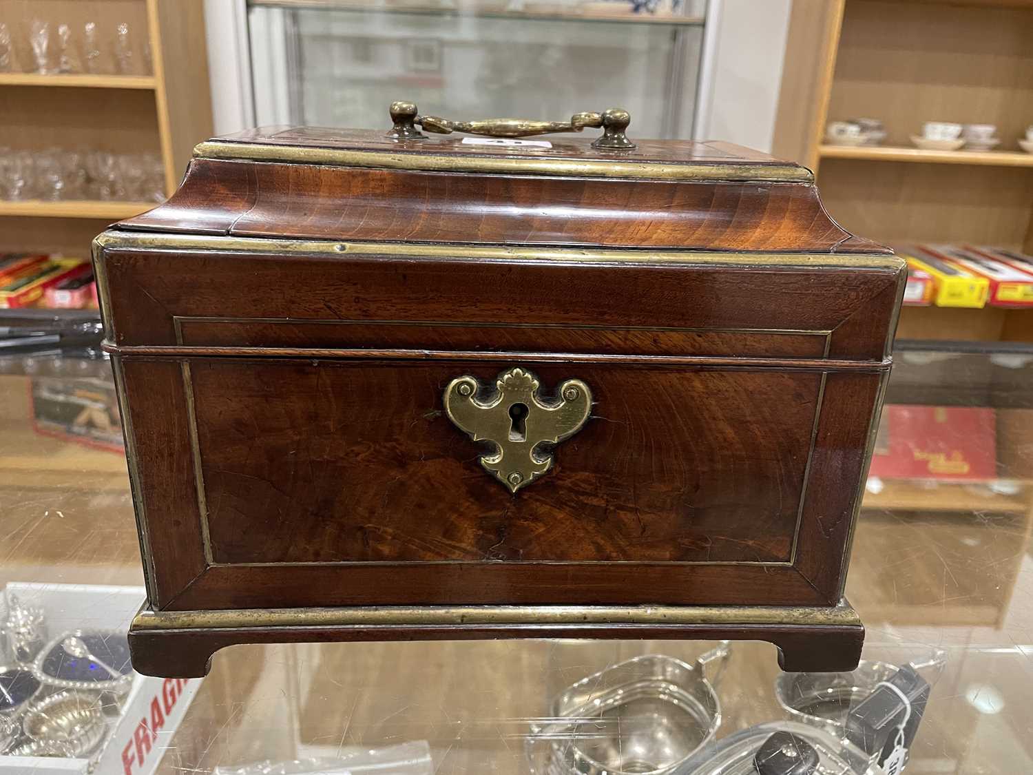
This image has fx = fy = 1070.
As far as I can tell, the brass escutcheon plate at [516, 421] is 331 mm from the camera.
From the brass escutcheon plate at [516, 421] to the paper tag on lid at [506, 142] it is 105 mm.
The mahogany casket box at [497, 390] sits 324 mm from the camera.
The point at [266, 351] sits 315 mm from the camera.
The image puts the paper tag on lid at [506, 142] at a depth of 373 mm.
